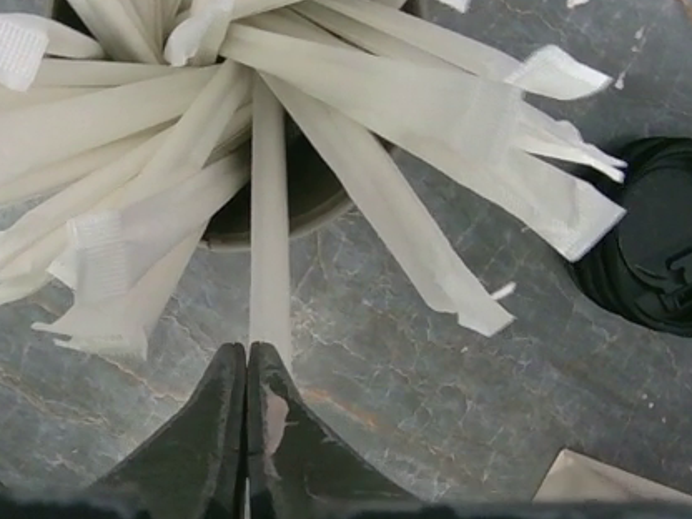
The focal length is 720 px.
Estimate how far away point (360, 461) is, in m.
0.087
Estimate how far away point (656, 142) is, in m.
0.334
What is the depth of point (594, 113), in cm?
36.5
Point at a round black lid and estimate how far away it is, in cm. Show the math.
Position in the image: (682, 235)
Opposite edges: (663, 331), (688, 136)
Size in the image = √((688 - 663)² + (331 - 136)²) = 197 px
Physical size ≈ 9.2 cm
Distance = focal length × physical size / size in the image = 720 × 9.2 / 197 = 33.6 cm
